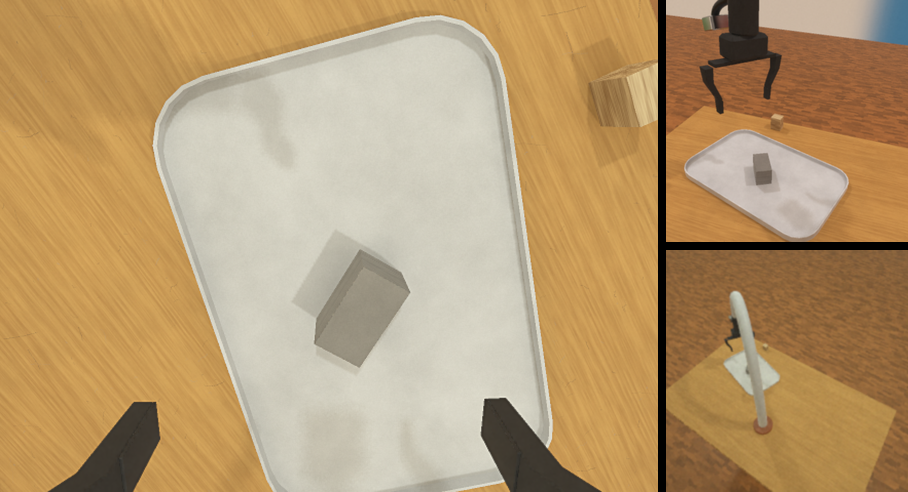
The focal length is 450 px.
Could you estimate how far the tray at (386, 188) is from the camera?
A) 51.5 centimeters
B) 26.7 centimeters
B) 26.7 centimeters
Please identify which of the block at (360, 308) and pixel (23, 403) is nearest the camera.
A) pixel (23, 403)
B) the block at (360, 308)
B) the block at (360, 308)
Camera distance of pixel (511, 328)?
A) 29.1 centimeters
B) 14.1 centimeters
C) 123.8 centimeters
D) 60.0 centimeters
A) 29.1 centimeters
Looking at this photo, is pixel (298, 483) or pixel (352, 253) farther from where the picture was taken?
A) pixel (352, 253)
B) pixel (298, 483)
B) pixel (298, 483)
